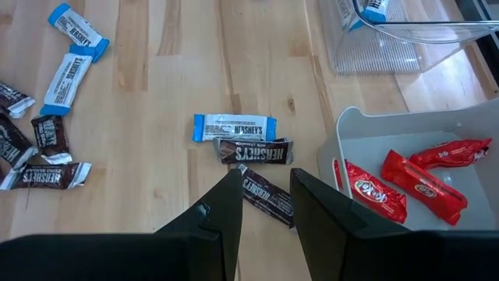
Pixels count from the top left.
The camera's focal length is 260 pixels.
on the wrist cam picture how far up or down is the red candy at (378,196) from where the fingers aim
down: 89 mm
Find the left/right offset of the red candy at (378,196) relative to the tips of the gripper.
right: 122 mm
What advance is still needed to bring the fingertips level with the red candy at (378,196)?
approximately 124 mm
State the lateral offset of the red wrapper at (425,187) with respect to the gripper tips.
right: 168 mm
